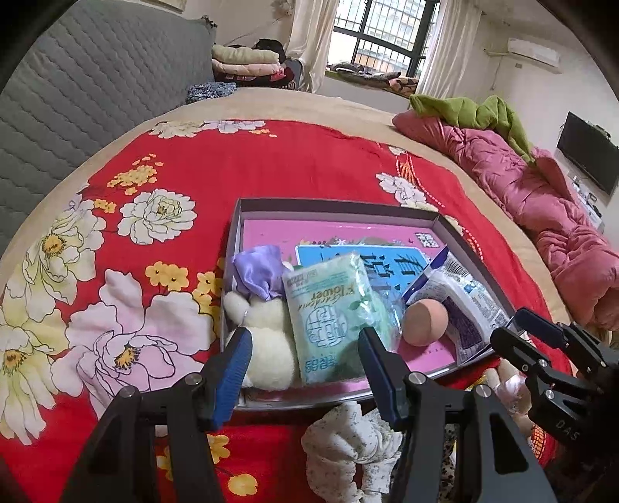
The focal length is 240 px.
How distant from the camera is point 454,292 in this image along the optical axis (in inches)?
7.36

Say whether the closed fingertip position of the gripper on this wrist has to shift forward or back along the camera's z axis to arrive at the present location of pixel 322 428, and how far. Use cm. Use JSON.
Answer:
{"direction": "back", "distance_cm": 2.1}

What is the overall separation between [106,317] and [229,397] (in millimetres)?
168

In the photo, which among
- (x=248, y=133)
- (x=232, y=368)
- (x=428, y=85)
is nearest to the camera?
(x=232, y=368)

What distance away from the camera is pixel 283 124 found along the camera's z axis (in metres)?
0.507

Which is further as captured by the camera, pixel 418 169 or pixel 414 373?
pixel 418 169

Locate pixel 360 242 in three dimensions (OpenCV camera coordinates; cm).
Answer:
(6.5, -3.4, 28.2)

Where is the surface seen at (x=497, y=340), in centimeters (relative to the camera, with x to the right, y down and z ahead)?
(13.4, 4.9, 12.2)

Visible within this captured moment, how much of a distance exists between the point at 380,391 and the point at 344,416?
0.045 metres

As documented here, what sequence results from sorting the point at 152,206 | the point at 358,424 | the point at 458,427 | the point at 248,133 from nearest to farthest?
the point at 458,427, the point at 358,424, the point at 152,206, the point at 248,133

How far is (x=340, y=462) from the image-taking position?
10.3 centimetres

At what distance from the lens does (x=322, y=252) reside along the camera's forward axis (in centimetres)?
25.8

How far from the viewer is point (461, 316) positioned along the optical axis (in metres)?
0.184

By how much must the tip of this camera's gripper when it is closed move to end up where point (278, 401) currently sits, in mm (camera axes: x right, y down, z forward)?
(-18, 50, 7)

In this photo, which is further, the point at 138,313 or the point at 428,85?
the point at 428,85

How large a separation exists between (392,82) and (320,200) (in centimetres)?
290.2

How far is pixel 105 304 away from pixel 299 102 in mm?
1155

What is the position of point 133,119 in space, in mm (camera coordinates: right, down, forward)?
(-561, -488, 493)

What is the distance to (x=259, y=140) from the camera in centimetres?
43.0

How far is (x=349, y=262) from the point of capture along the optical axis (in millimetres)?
150

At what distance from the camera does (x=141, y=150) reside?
0.339 meters

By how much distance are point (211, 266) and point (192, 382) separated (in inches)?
6.06

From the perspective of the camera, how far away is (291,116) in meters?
0.679

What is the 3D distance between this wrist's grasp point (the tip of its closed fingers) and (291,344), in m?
0.017

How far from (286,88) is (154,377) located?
6.327 ft

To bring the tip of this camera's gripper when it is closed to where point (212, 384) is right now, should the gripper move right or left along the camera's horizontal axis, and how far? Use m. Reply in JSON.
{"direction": "left", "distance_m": 0.033}
